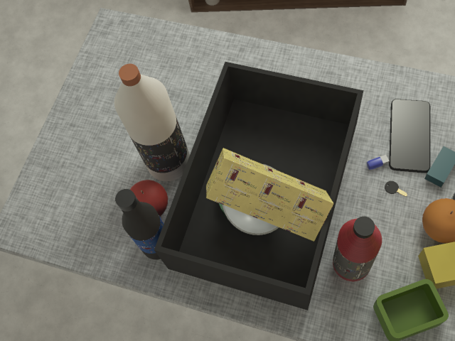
1. What is the depth value of point x=141, y=212? In cm, please.
91.0 centimeters.
2. At what distance from the camera does the box seen at x=268, y=195 appear? In cm, please.
92.1 centimeters.
3. How much distance separates the camera from the tray seen at x=410, y=310? In cm, please.
98.5 centimeters.
